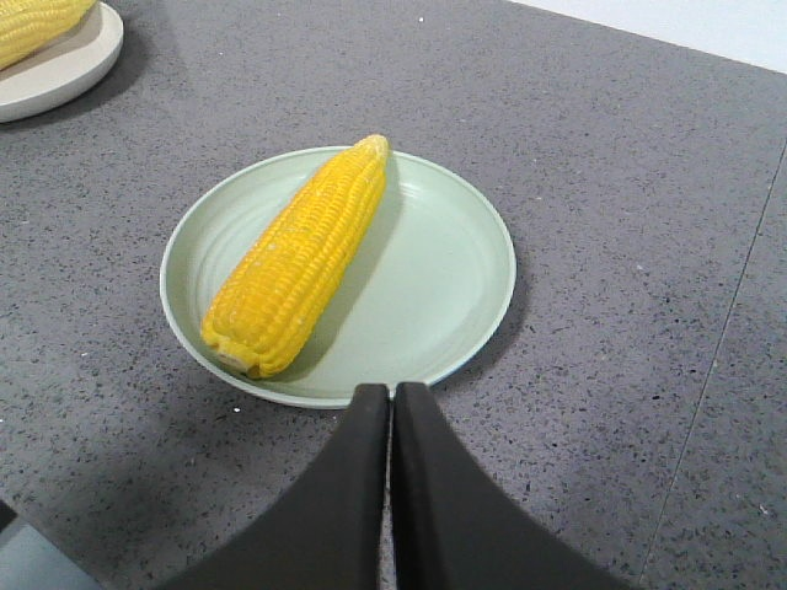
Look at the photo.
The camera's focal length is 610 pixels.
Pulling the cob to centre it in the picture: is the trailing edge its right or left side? left
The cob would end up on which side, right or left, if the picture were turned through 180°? right
